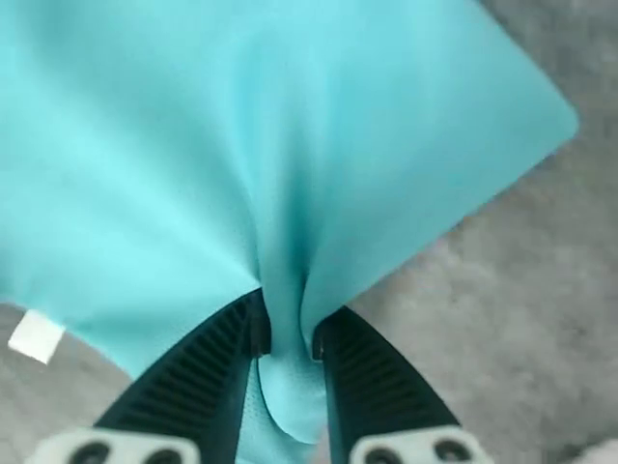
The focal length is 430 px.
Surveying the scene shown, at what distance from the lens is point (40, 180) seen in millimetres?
129

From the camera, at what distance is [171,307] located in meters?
0.15

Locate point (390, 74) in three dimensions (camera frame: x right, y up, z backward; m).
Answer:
(0.017, 0.038, -0.106)

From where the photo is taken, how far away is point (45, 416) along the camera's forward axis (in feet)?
0.70

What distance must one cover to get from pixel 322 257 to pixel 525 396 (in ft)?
0.39

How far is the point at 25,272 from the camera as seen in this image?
0.15 m

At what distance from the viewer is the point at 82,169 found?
12.6 cm

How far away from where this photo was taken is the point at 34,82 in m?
0.11

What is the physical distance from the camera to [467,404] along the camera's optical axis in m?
0.19

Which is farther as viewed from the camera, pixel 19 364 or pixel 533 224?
pixel 19 364

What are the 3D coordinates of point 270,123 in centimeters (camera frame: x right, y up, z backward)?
(-1.2, 2.8, -11.4)

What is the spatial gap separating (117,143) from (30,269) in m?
0.06

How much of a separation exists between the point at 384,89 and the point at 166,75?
5.5 cm

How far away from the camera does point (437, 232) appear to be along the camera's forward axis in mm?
133

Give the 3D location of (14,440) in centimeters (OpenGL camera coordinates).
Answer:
(-16.0, -11.0, -22.8)

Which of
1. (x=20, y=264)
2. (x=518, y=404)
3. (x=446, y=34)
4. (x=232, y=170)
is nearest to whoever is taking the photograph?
(x=446, y=34)

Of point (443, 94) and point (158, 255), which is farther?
point (158, 255)

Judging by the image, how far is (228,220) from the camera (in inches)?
5.19

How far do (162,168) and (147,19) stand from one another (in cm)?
3.9

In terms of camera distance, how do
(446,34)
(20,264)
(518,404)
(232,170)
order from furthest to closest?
(518,404) → (20,264) → (232,170) → (446,34)

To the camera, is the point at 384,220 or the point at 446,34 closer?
the point at 446,34

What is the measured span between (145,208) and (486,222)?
0.10 m

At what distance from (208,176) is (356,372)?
0.223 feet
